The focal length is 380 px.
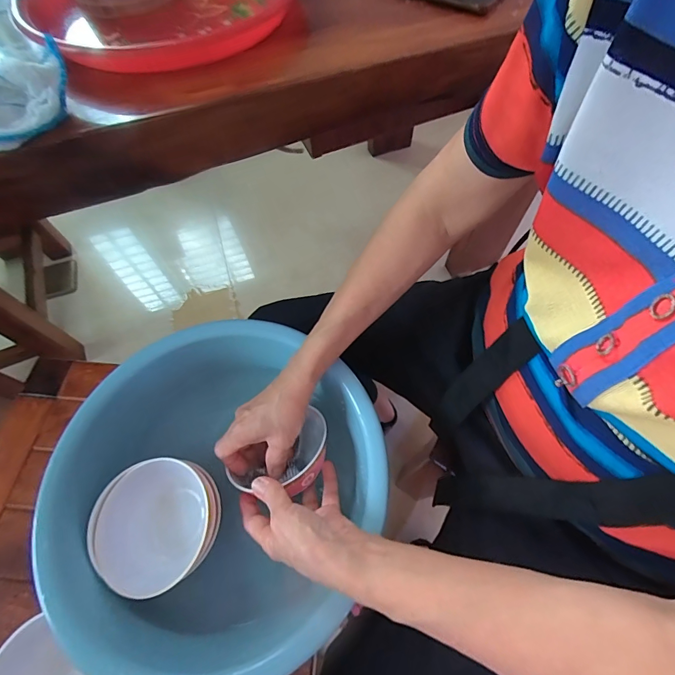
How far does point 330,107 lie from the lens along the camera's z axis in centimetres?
37.2

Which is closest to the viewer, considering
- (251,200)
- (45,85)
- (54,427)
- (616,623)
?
(616,623)

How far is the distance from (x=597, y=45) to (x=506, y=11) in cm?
29.5

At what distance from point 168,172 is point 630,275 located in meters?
0.400

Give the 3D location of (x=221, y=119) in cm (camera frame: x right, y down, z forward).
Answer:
(-10.9, -20.6, 34.7)

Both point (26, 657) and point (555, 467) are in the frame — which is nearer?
point (555, 467)

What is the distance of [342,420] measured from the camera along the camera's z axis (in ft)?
1.463

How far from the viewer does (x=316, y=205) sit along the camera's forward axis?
1.283 meters

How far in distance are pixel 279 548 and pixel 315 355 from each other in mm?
166

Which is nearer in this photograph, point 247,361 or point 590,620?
point 590,620

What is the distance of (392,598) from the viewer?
285 millimetres

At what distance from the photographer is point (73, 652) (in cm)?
33.5

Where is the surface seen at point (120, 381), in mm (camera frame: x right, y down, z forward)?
(-232, 44, 423)

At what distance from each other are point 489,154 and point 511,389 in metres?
0.197

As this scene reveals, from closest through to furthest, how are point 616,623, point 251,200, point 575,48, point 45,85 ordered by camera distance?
point 575,48
point 616,623
point 45,85
point 251,200

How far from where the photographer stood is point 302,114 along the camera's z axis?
369mm

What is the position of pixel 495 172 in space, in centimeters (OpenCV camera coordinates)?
(12.2, -12.8, 28.3)

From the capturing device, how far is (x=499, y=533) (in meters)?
0.383

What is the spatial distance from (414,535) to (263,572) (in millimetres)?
493

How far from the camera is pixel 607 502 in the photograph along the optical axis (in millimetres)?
292

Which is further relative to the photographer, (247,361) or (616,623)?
(247,361)

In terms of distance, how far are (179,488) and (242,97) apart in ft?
1.317

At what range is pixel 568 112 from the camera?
22.2cm
